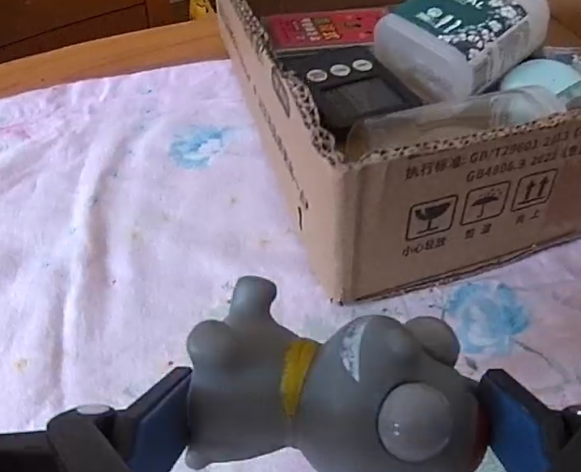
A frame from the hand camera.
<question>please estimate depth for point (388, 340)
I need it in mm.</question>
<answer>about 126 millimeters</answer>
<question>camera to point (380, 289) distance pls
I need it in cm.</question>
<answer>about 24.3 centimeters</answer>
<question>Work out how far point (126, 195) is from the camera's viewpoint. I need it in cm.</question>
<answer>about 30.0 centimeters</answer>
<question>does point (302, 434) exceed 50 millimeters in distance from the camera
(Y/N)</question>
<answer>Y</answer>
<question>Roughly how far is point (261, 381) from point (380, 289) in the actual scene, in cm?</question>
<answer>about 12.2 centimeters</answer>
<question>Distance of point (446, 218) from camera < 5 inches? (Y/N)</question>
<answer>N</answer>
